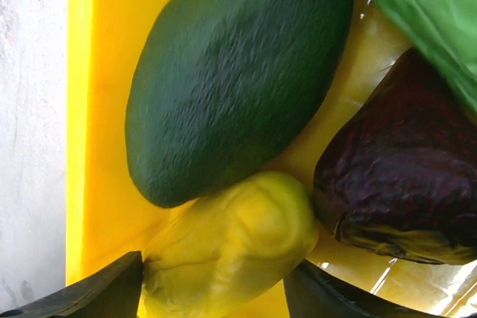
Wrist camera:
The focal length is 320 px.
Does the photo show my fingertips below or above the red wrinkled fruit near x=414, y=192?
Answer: Below.
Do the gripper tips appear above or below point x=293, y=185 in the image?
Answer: Below.
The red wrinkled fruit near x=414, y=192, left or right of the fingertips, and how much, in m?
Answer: Right: 0.051 meters.
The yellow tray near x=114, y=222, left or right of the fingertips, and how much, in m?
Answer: Left: 0.045 meters.
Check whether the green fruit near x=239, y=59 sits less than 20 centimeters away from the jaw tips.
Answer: Yes.
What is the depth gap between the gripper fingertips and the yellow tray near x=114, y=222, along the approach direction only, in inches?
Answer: 0.5 inches.
